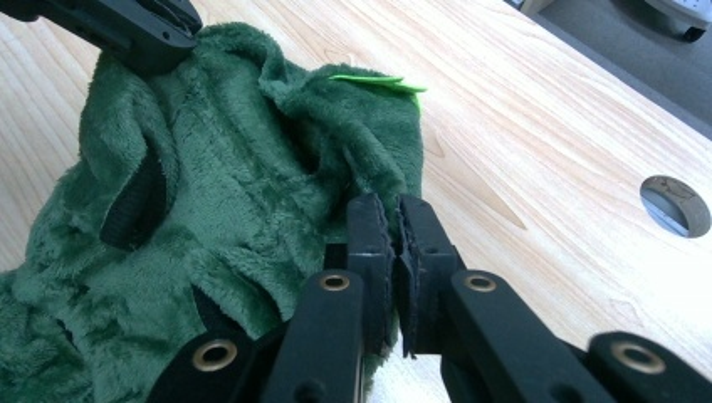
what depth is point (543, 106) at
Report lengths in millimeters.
around 289mm
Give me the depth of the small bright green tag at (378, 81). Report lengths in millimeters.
around 122mm
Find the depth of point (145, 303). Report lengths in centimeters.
around 11.8cm
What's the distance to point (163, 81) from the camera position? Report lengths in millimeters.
around 141mm
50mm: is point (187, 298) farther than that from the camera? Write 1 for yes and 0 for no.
1
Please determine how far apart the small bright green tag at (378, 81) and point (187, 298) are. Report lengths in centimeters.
around 9.2cm
